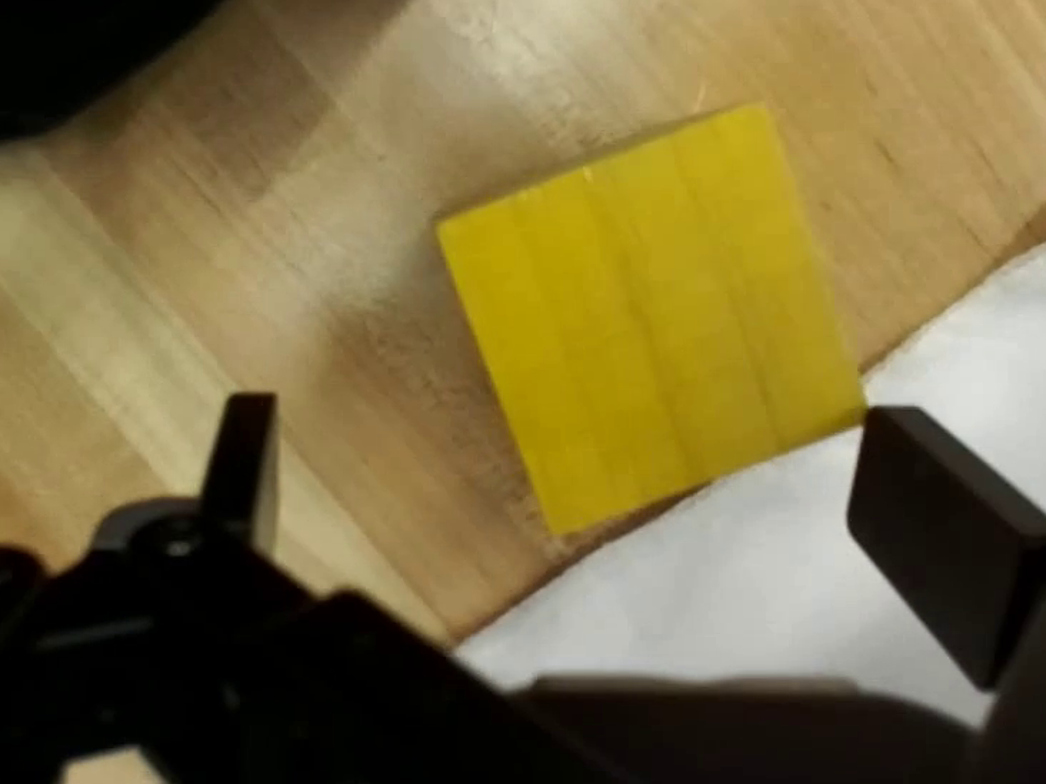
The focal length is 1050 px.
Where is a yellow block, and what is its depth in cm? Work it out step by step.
Position in the image: (640, 287)
Opposite edges: (494, 381), (816, 257)
Size in pixels = sqrt((816 - 494)**2 + (381 - 257)**2) = 345 px
Physical size ~ 4.9 cm
Depth = focal length * physical size / size in pixels = 1050 * 4.9 / 345 = 14.9 cm
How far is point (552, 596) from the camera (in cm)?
21.3
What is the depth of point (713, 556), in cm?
20.7
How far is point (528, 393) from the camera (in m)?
0.157
